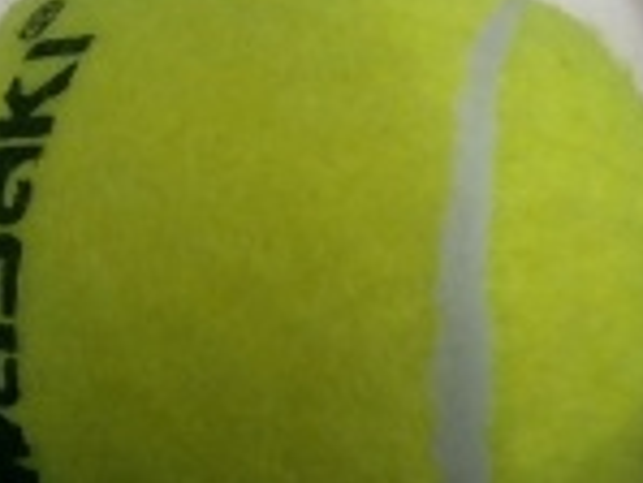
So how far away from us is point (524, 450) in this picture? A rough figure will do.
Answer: 7 centimetres
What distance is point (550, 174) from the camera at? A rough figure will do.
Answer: 7 centimetres
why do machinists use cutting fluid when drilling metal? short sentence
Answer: It cools and lubricates the cut so the drill bit lasts longer.
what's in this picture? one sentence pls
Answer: It's a blurry close-up of a yellow-green tennis ball with a pale gray seam and black lettering along the left edge.
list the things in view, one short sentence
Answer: Just a tennis ball against a pale background.
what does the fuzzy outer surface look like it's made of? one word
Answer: Felt
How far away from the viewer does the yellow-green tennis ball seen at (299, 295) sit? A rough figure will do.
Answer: 6 centimetres
